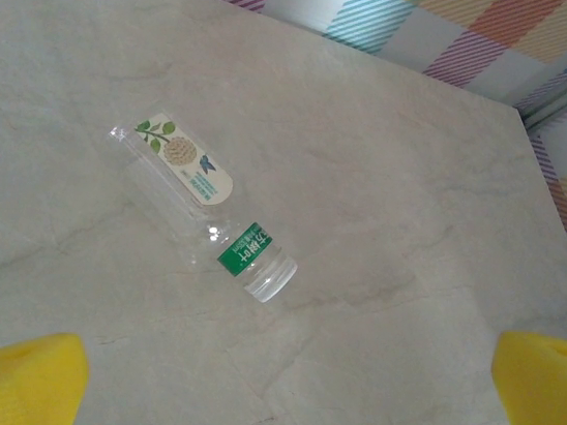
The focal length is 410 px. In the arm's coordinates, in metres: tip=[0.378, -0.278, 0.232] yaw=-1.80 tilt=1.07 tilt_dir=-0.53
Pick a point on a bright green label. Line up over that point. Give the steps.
Bright green label: at (251, 243)
Where the gripper would land: (127, 410)
Offset right in the image ≈ 0.056 m
Offset up in the image ≈ 0.106 m
Image right, in the arm's axes = (cos(yaw), sin(yaw)) = (cos(-1.80), sin(-1.80)) = (-0.227, -0.974)
Image up, in the arm's axes = (-sin(yaw), cos(yaw)) = (0.974, -0.227)
Move = offset right × image right + offset up × image up = 0.056 × (-0.227, -0.974) + 0.106 × (0.974, -0.227) = (0.091, -0.079) m
Target = tip + move = (0.378, -0.278) + (0.091, -0.079) = (0.469, -0.357) m
Length of the move = √(0.091² + (-0.079)²) = 0.121 m
Lined up to begin with (within 0.02 m)? 0.121 ≥ 0.02, so no
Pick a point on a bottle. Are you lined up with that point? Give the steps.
Bottle: at (175, 181)
Where the gripper would land: (127, 410)
Offset right in the image ≈ -0.004 m
Offset up in the image ≈ 0.133 m
Image right, in the arm's axes = (cos(yaw), sin(yaw)) = (cos(-1.80), sin(-1.80)) = (-0.227, -0.974)
Image up, in the arm's axes = (-sin(yaw), cos(yaw)) = (0.974, -0.227)
Move = offset right × image right + offset up × image up = -0.004 × (-0.227, -0.974) + 0.133 × (0.974, -0.227) = (0.130, -0.026) m
Target = tip + move = (0.378, -0.278) + (0.130, -0.026) = (0.508, -0.304) m
Length of the move = √(0.130² + (-0.026)²) = 0.133 m
Lined up (within 0.02 m)? 0.133 ≥ 0.02, so no
